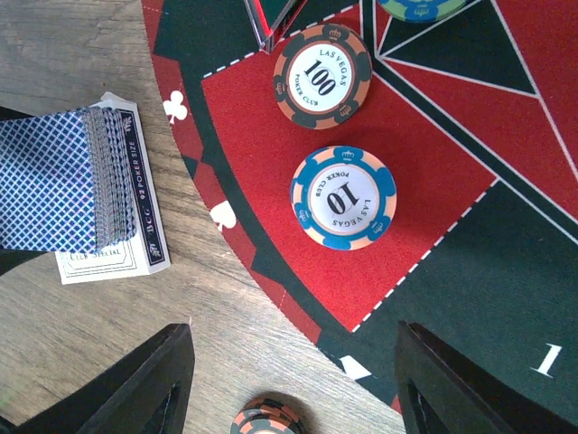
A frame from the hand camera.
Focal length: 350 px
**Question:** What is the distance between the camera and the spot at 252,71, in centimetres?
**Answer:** 15.9 cm

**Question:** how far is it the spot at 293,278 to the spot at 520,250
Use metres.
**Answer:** 0.093 m

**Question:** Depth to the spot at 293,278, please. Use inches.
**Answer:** 6.5 in

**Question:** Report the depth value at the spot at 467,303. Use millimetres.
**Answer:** 141 mm

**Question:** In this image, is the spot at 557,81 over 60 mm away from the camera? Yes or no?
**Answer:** yes

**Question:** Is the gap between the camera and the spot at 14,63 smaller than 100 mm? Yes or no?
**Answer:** no

